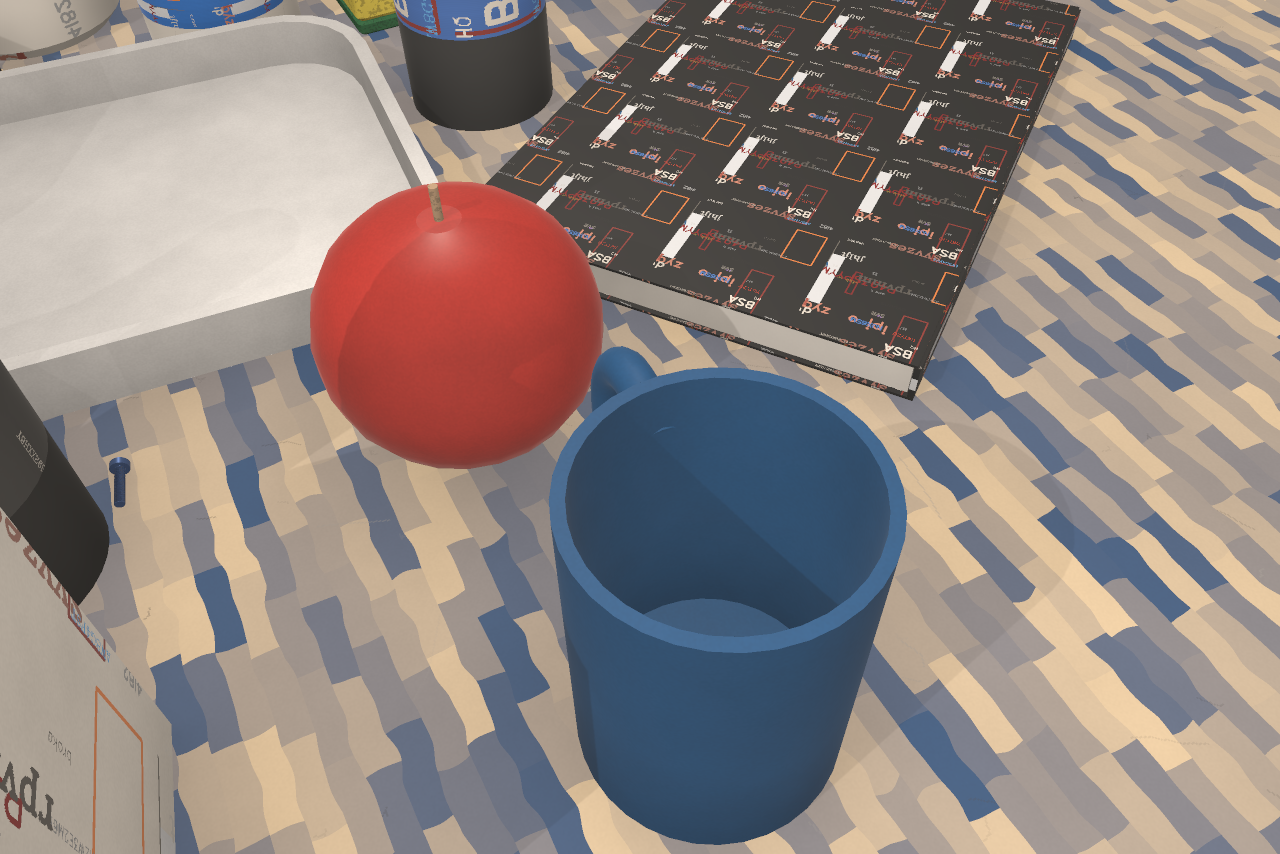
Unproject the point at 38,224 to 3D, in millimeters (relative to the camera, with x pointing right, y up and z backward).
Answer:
(-224, 75, -387)

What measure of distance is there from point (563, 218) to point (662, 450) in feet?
0.536

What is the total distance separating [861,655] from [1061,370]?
0.179m

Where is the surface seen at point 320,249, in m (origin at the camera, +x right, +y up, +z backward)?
(-0.115, 0.064, -0.376)

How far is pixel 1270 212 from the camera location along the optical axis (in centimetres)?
38.8

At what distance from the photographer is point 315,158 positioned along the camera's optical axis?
41.3 centimetres

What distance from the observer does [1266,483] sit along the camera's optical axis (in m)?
0.304

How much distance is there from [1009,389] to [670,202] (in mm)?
133

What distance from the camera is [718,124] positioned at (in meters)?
0.404

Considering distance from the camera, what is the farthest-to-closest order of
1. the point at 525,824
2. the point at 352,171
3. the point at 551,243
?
1. the point at 352,171
2. the point at 551,243
3. the point at 525,824

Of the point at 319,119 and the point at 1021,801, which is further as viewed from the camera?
the point at 319,119

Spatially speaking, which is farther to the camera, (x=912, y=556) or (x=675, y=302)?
(x=675, y=302)

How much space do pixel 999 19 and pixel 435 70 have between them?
0.803ft

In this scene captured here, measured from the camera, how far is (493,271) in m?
0.262

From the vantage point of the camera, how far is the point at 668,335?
348mm

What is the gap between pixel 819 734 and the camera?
209 millimetres

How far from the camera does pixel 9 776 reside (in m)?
0.168

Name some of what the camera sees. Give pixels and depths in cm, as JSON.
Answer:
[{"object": "mug", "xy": [718, 554], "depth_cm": 26.0}, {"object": "book", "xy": [799, 168], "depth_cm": 38.5}]
